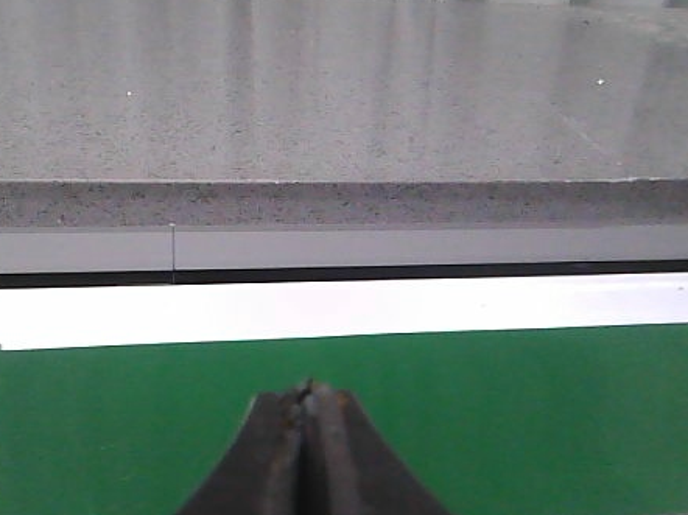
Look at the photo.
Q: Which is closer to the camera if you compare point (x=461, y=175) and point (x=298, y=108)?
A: point (x=461, y=175)
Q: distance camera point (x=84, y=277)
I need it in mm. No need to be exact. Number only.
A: 612
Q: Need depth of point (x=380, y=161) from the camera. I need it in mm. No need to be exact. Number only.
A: 633
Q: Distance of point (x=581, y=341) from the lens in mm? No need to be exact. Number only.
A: 485
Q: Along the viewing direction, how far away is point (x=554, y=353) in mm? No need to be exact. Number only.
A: 472
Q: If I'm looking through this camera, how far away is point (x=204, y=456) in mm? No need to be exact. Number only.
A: 374
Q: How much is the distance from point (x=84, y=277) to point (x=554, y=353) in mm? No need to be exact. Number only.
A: 369
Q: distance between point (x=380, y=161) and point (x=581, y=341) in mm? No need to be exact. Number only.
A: 230
